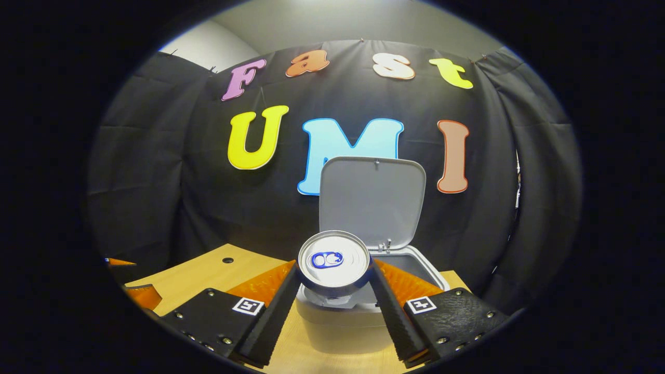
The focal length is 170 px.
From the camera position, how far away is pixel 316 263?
12.6 centimetres

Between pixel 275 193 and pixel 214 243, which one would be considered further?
pixel 214 243

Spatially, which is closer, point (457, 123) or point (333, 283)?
point (333, 283)

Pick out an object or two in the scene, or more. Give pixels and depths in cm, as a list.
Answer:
- raised lid [371, 200]: 27.3 cm

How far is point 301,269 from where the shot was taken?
4.73 inches

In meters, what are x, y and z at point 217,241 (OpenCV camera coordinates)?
(-0.594, 0.282, 0.646)

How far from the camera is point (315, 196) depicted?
0.533 metres

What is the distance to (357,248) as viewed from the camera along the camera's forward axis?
0.443 feet

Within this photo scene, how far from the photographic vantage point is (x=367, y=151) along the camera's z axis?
0.483 m

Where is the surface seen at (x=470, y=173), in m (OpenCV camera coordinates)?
(0.509, -0.081, 0.458)

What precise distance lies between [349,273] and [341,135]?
474 millimetres

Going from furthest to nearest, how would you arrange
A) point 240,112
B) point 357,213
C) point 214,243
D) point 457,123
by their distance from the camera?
point 214,243, point 240,112, point 457,123, point 357,213

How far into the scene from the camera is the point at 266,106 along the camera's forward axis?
56.0 cm

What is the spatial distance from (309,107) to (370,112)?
22.2 centimetres

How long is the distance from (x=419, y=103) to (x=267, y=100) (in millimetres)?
607

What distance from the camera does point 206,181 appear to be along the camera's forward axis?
62.6 cm

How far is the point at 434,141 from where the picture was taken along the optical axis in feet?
1.503

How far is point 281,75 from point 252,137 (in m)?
0.375
